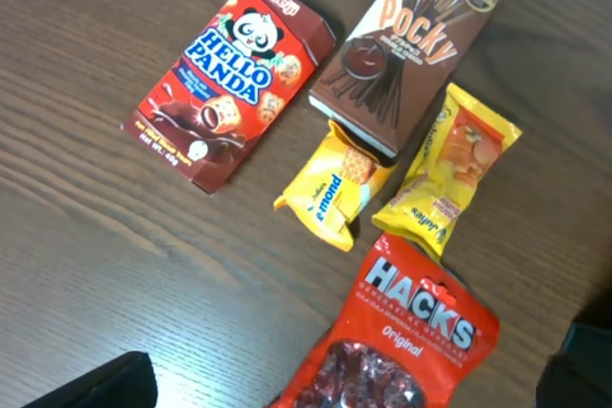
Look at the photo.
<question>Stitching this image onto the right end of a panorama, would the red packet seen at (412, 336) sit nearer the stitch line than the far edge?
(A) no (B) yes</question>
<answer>(A) no</answer>
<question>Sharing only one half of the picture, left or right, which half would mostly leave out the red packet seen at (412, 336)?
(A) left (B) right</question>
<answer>(A) left</answer>
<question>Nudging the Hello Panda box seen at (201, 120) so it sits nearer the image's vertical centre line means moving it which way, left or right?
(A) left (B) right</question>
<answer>(B) right</answer>
